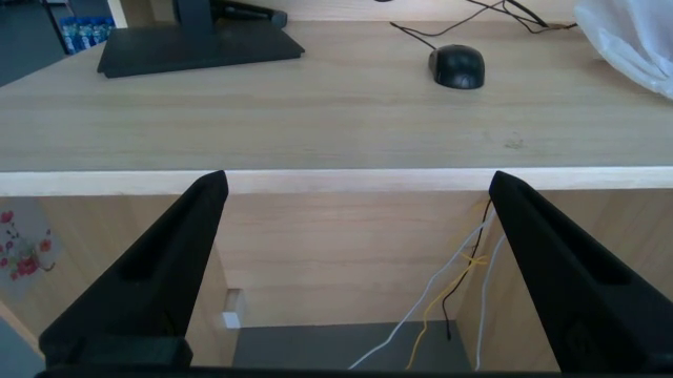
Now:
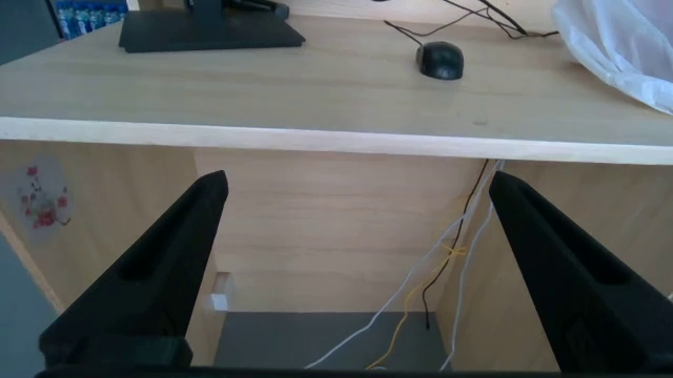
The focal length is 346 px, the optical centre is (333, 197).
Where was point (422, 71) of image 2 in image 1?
[437, 80]
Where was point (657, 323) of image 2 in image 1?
on the gripper
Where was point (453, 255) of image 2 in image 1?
[473, 264]
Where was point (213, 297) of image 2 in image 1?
[225, 315]
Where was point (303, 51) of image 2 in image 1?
[302, 64]
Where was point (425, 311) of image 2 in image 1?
[445, 320]
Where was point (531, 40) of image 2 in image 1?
[554, 33]
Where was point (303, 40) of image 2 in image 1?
[302, 51]
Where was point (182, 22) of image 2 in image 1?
[170, 39]
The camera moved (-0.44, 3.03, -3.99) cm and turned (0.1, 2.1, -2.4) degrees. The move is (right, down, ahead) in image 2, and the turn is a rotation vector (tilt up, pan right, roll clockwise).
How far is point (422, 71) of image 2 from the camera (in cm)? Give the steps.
In image 1: (437, 80)
Lens distortion: small
Corrected for the turn = (437, 80) rotated by (-0.1, -2.1, 2.4) degrees = (428, 86)
Disparity in y = 86 - 71 = 15 px
Pixels from centre = 86 - 197 = -111 px
Depth = (focal length * move down - pixels from centre * move ahead) / disparity = (346 * 3.03 - (-111) * (-3.99)) / 15 = (1048.38 - 442.89) / 15 = 605.49 / 15 = 40.4 cm
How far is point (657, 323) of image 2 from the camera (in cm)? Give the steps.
In image 1: it moves with the camera, so can't triangulate
Estimated depth: about 7.1 cm
